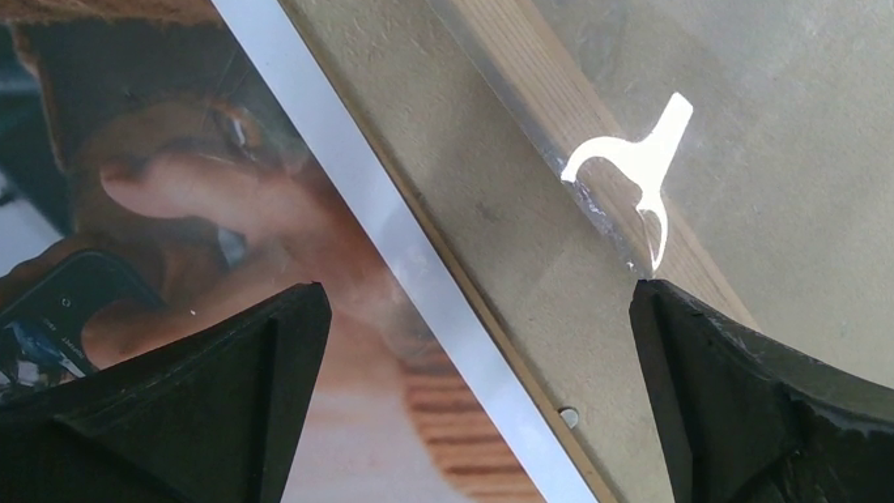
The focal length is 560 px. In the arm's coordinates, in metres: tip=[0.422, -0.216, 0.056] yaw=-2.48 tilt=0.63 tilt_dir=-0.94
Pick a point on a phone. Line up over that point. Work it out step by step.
Phone: at (16, 357)
Going straight down, the gripper lands at: (484, 252)
Error right in the picture ≈ -0.155 m
Error up in the picture ≈ -0.035 m
Picture right, in the arm's axes = (cos(yaw), sin(yaw)) = (cos(-2.48), sin(-2.48)) = (-0.789, -0.614)
Picture up, in the arm's axes = (-sin(yaw), cos(yaw)) = (0.614, -0.789)
Move = error right × picture right + error up × picture up = -0.155 × (-0.789, -0.614) + (-0.035) × (0.614, -0.789) = (0.101, 0.123) m
New position = tip + move = (0.422, -0.216) + (0.101, 0.123) = (0.523, -0.093) m
Distance to move = √(0.101² + 0.123²) = 0.159 m
Lined up before moving (within 0.02 m)? 0.159 ≥ 0.02, so no
